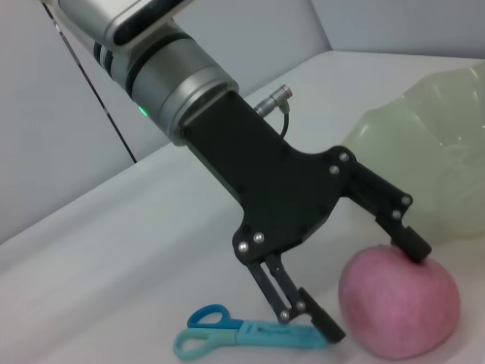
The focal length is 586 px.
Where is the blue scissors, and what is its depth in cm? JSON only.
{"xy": [248, 338], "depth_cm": 40.7}
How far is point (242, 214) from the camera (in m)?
0.580
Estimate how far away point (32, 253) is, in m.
0.735
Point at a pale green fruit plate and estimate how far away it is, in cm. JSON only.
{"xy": [439, 145], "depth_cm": 50.5}
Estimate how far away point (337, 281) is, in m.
0.427
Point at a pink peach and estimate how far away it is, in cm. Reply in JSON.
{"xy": [402, 304], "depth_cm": 32.1}
